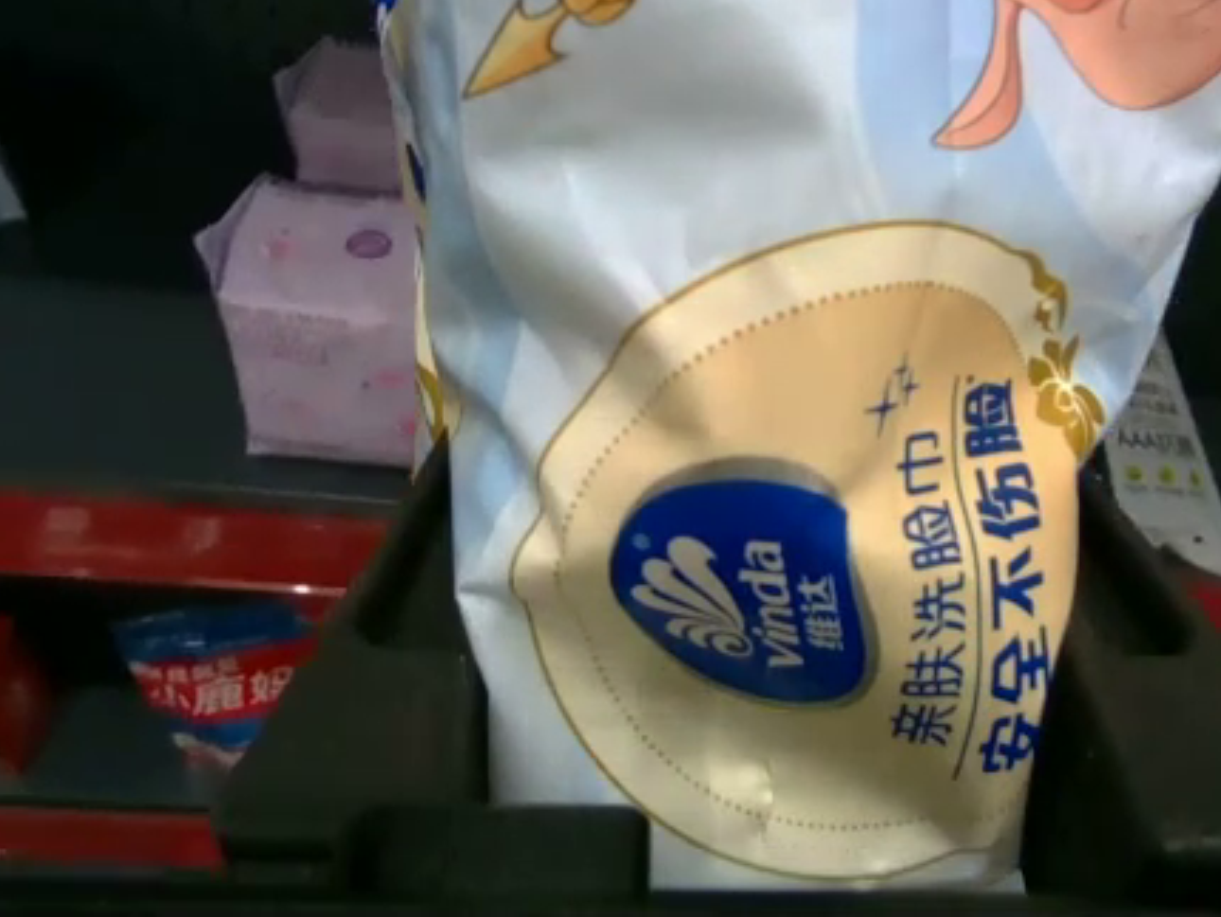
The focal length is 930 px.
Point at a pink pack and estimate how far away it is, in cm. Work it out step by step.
Location: (308, 251)
Edge pixels: (304, 188), (308, 454)
Apparent size = √((308 − 304)² + (454 − 188)²) = 266 px
True size ≈ 11.8 cm
Distance from the camera = focal length × true size ÷ apparent size = 930 × 11.8 ÷ 266 = 41.3 cm
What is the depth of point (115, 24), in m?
0.559
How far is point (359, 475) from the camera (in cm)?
43.2
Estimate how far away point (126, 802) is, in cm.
70.7
